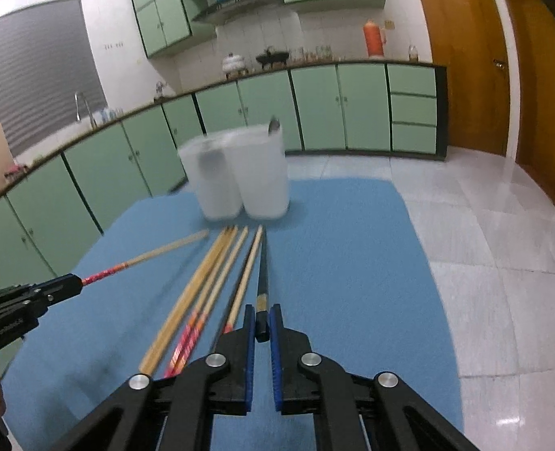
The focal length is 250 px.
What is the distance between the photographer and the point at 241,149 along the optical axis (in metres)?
0.304

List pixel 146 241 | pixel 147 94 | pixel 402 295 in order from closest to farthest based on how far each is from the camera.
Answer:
1. pixel 402 295
2. pixel 146 241
3. pixel 147 94

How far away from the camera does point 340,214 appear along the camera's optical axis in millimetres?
343

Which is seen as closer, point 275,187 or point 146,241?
point 275,187

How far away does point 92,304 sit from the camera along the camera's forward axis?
268mm

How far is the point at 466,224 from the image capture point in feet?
3.297

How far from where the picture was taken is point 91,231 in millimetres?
1229

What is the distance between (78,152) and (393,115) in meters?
2.137

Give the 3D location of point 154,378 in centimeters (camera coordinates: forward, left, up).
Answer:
(17.3, 11.1, -13.7)

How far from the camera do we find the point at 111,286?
0.296 meters

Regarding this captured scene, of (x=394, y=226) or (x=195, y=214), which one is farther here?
(x=195, y=214)

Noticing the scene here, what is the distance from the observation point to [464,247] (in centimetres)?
88.5

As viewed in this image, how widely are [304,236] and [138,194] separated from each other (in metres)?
1.614

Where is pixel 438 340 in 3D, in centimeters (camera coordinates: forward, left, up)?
(16.4, -14.1, -9.4)

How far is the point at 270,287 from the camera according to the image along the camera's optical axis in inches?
9.99

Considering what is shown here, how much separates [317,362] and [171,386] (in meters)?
0.048

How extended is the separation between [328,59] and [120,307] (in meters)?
2.025

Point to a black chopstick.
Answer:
(262, 271)
